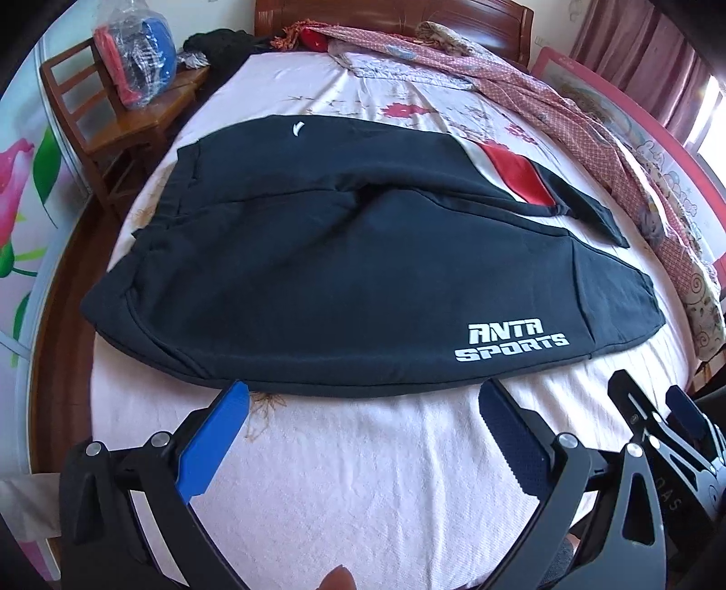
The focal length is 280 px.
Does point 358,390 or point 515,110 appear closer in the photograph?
point 358,390

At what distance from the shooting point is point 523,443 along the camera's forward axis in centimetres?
7.1

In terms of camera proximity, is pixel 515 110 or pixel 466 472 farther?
pixel 515 110

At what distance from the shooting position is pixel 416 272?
0.259 m

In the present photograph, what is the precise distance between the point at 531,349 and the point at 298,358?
0.675 ft

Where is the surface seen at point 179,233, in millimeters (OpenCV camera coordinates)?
(-185, -71, 231)

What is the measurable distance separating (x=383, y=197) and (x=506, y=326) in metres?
0.187

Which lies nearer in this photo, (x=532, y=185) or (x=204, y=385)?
(x=204, y=385)

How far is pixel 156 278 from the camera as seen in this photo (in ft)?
0.673

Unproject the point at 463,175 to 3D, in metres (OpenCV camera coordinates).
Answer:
(0.143, -0.184, 0.351)

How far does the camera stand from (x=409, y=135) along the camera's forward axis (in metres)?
0.369

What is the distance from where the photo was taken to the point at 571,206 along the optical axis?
38.3 centimetres

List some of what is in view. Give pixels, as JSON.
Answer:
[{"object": "wooden chair", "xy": [114, 123]}]

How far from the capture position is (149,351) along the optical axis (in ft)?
0.528

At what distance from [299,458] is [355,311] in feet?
0.412

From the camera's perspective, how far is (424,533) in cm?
16.1

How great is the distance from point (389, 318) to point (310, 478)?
14.3 cm

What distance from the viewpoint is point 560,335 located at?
0.805 feet
